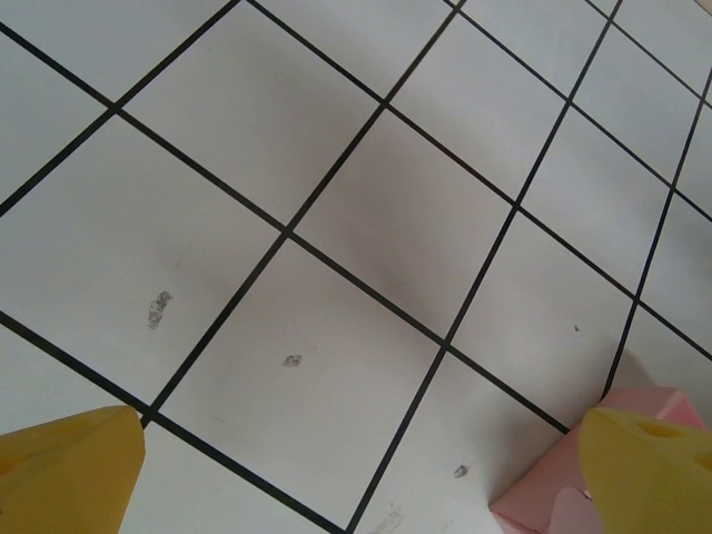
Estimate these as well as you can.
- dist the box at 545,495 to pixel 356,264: 13.9 cm
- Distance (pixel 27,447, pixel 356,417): 14.9 cm
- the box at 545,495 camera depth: 19.9 cm
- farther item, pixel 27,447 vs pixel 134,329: pixel 134,329
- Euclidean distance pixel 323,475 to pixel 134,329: 10.4 cm
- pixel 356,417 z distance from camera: 20.5 cm
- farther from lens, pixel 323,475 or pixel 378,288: pixel 378,288
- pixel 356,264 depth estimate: 22.5 cm
